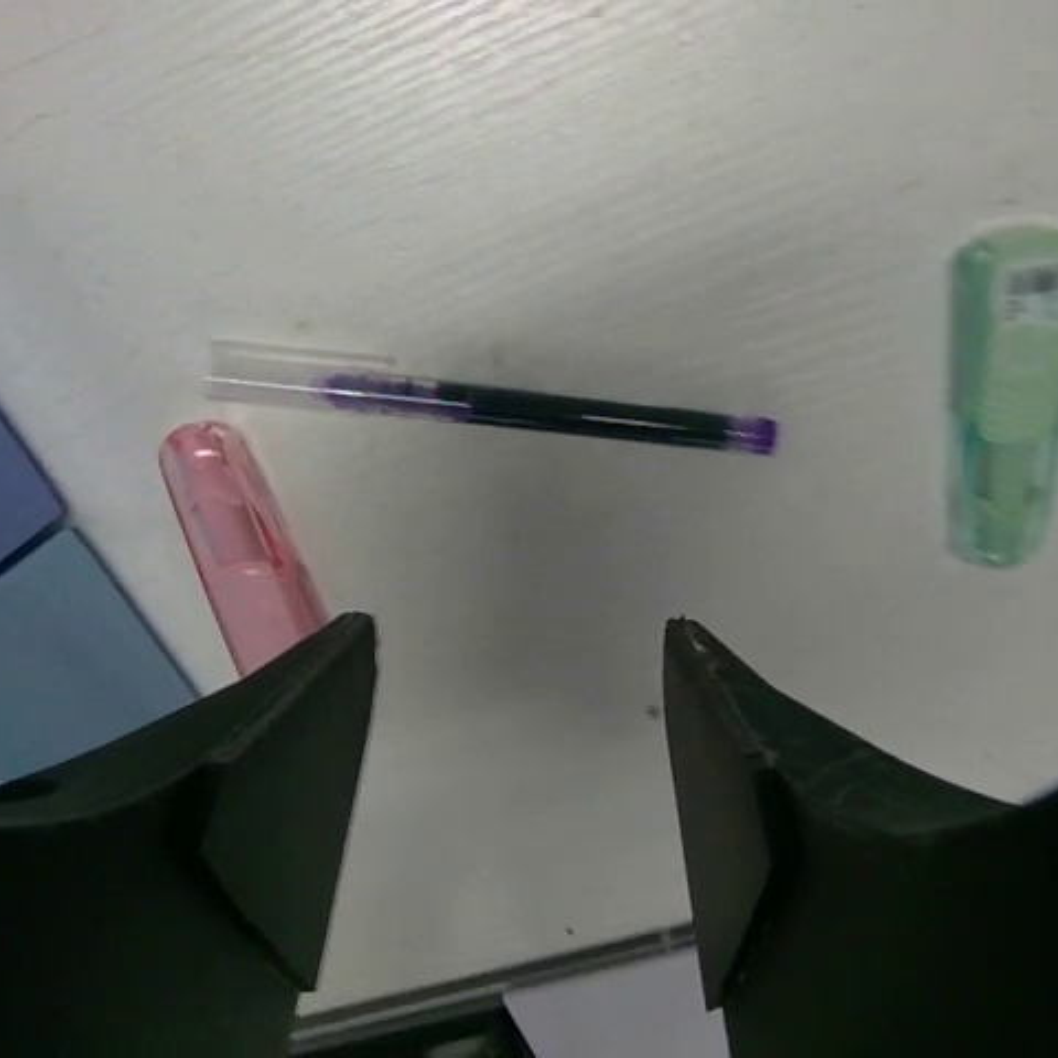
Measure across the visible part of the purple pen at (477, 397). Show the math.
Physical size ~ 14.3 cm
Endpoints: (213, 369), (776, 429)
Apparent size = sqrt((776 - 213)**2 + (429 - 369)**2) = 566 px
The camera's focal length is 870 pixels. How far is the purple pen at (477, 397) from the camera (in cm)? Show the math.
Depth = focal length * physical size / apparent size = 870 * 14.3 / 566 = 22.0 cm
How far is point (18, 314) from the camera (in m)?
0.212
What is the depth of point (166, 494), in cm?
23.2
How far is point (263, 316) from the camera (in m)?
0.211
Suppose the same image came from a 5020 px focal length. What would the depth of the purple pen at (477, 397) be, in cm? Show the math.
Depth = focal length * physical size / apparent size = 5020 * 14.3 / 566 = 126.8 cm
